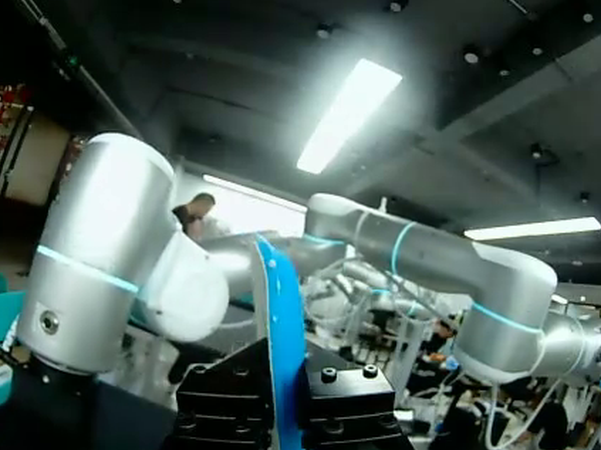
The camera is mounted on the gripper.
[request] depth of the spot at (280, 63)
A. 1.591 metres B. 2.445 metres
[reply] B
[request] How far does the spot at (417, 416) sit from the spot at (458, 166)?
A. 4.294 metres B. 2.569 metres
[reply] B
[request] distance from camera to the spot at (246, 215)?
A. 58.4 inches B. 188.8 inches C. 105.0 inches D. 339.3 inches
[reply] B
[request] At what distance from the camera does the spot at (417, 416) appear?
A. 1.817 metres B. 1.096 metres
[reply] A
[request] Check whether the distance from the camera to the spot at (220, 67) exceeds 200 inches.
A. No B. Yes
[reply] A
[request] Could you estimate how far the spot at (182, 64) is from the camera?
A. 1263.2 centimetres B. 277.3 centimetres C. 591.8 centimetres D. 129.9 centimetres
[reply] B
